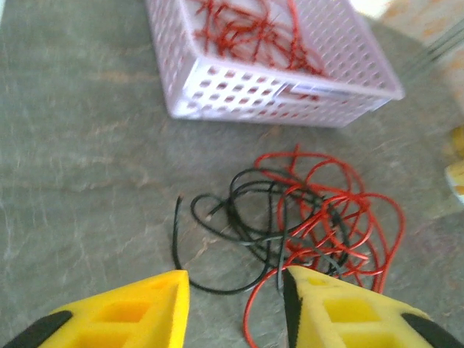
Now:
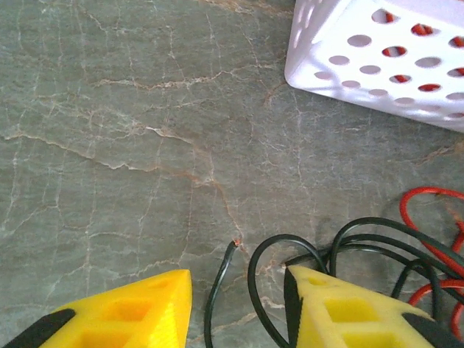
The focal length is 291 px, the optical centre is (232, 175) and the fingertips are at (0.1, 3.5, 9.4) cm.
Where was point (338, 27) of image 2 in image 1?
[194, 79]
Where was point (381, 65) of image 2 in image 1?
[218, 94]
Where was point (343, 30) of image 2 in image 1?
[197, 80]
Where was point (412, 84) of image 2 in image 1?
[235, 101]
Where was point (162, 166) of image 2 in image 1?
[112, 181]
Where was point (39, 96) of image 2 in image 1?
[5, 157]
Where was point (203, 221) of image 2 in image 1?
[151, 205]
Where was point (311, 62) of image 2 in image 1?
[184, 99]
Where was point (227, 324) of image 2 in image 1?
[189, 261]
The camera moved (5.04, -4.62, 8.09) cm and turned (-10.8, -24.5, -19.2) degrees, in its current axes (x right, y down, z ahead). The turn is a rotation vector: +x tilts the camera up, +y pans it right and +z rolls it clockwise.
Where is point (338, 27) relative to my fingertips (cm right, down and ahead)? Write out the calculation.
Match in image 1: (194, 79)
Lens distortion: small
Without the rotation = (194, 79) rotated by (10.8, 24.5, 19.2) degrees = (372, 19)
Disparity in x = 372 - 338 = 34 px
Pixels from centre = 372 - 232 = 140 px
Depth = (focal length * move right - pixels from centre * move ahead) / disparity = (291 * 5.04 - 140 * 8.09) / 34 = (1466.64 - 1132.6) / 34 = 334.04 / 34 = 9.8 cm
Right of the camera = (x - centre x) * depth / focal length = (338 - 232) * 9.8 / 291 = 3.6 cm
Down from the camera = (y - centre y) * depth / focal length = (27 - 175) * 9.8 / 291 = -5.0 cm
From the fingertips = (right, down, depth) - fingertips = (3.6, -5.0, 9.8) - (0.1, 3.5, 9.4) = (3.5, -8.5, 0.4) cm
Between the fingers? no
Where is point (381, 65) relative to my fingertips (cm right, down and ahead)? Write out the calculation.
Match in image 1: (218, 94)
Lens distortion: small
Without the rotation = (218, 94) rotated by (10.8, 24.5, 19.2) degrees = (395, 42)
Disparity in y = 42 - 65 = -23 px
Pixels from centre = 42 - 175 = -133 px
Depth = (focal length * move down - pixels from centre * move ahead) / disparity = (291 * (-4.62) - (-133) * 8.09) / (-23) = (-1344.42 - (-1075.97)) / (-23) = -268.45 / (-23) = 11.7 cm
Right of the camera = (x - centre x) * depth / focal length = (381 - 232) * 11.7 / 291 = 6.0 cm
Down from the camera = (y - centre y) * depth / focal length = (65 - 175) * 11.7 / 291 = -4.4 cm
From the fingertips = (right, down, depth) - fingertips = (6.0, -4.4, 11.7) - (0.1, 3.5, 9.4) = (5.9, -7.9, 2.3) cm
Between the fingers? no
